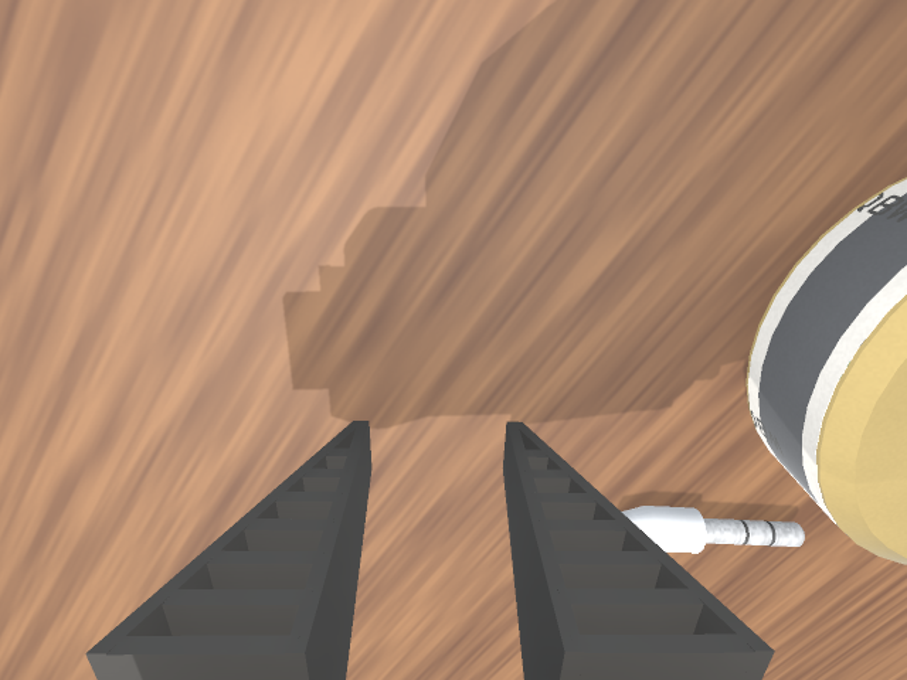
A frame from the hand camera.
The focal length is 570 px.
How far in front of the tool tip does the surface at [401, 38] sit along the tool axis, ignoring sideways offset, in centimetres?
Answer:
1.4
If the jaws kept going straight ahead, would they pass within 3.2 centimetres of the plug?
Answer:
Nope.
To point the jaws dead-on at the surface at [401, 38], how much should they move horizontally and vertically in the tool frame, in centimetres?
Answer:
left by 0.5; up by 8.0
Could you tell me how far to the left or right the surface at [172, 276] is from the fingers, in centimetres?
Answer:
left by 5.5
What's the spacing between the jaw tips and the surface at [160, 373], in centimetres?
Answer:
6.4
